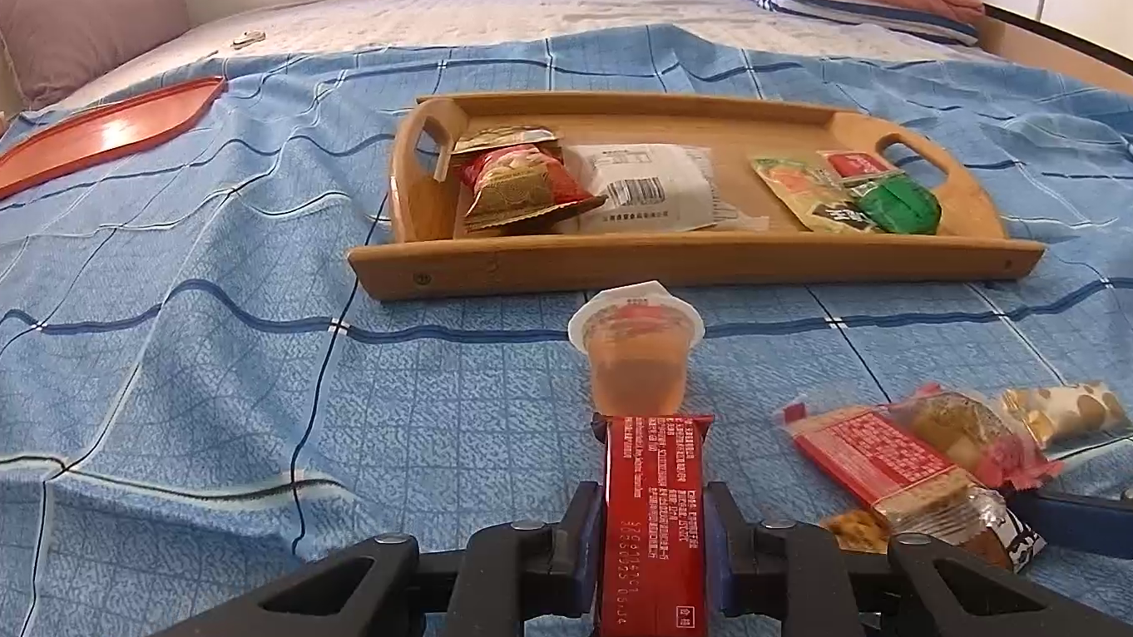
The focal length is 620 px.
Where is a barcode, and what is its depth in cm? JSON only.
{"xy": [629, 192], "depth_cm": 29.0}
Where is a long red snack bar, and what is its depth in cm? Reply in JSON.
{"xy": [652, 568], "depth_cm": 12.7}
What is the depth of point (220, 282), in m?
0.23
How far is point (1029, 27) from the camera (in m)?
1.15
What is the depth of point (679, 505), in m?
0.14
